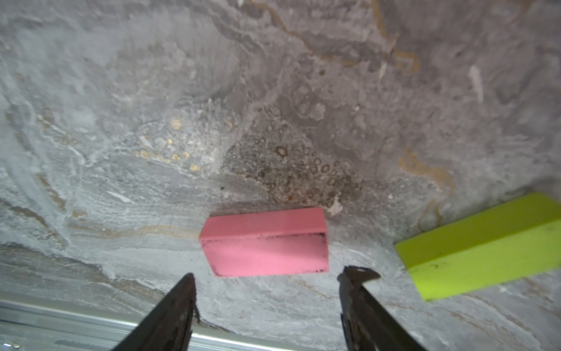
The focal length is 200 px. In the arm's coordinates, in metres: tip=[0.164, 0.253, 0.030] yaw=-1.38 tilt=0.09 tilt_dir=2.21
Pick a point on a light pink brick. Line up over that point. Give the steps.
Light pink brick: at (265, 242)
Going straight down, the gripper lands at: (271, 276)
Gap right in the image ≈ -0.003 m
Gap up in the image ≈ 0.023 m
Image right, in the arm's axes = (cos(yaw), sin(yaw)) = (cos(-1.38), sin(-1.38)) = (0.190, -0.982)
Image up, in the arm's axes = (-sin(yaw), cos(yaw)) = (0.982, 0.190)
Move = gap right × image right + gap up × image up = -0.003 × (0.190, -0.982) + 0.023 × (0.982, 0.190) = (0.022, 0.007) m
New position = tip + move = (0.164, 0.253) + (0.022, 0.007) = (0.186, 0.260) m
Length of the move = √(0.022² + 0.007²) = 0.023 m
Lined up before moving (within 0.02 m)? 0.023 ≥ 0.02, so no
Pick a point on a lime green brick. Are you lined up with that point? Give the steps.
Lime green brick: at (483, 249)
Going straight down, the gripper lands at: (271, 276)
Gap right in the image ≈ 0.088 m
Gap up in the image ≈ 0.026 m
Image right, in the arm's axes = (cos(yaw), sin(yaw)) = (cos(-1.38), sin(-1.38)) = (0.190, -0.982)
Image up, in the arm's axes = (-sin(yaw), cos(yaw)) = (0.982, 0.190)
Move = gap right × image right + gap up × image up = 0.088 × (0.190, -0.982) + 0.026 × (0.982, 0.190) = (0.042, -0.081) m
New position = tip + move = (0.164, 0.253) + (0.042, -0.081) = (0.206, 0.172) m
Length of the move = √(0.042² + (-0.081)²) = 0.091 m
Lined up (within 0.02 m)? 0.091 ≥ 0.02, so no
